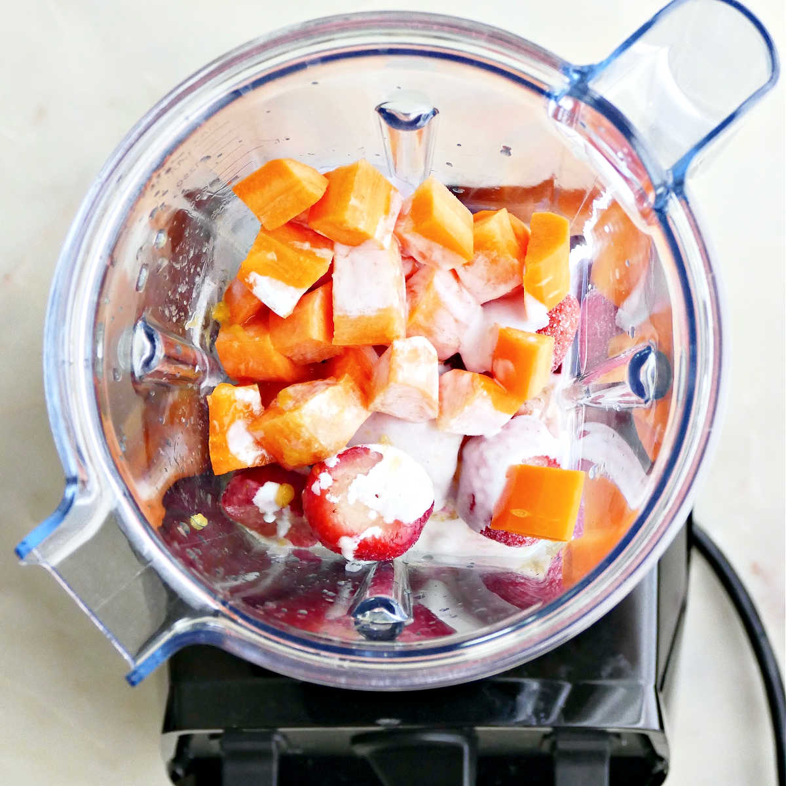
**Question:** What's the range from the camera to the carrot colored cube at x=310, y=421? (Unit: meters) Digits only.
**Answer:** 0.332

**Question:** Quick one: is the blender jar rim under 0.14 m wide?
**Answer:** No

**Question:** Set the gripper width for the strawberry at x=369, y=502: how wide is it? (Unit: meters) Digits only.
**Answer:** 0.037

**Question:** How wide must the gripper open to fit around the carrot colored cube at x=310, y=421? (Unit: meters) Digits only.
**Answer:** 0.023

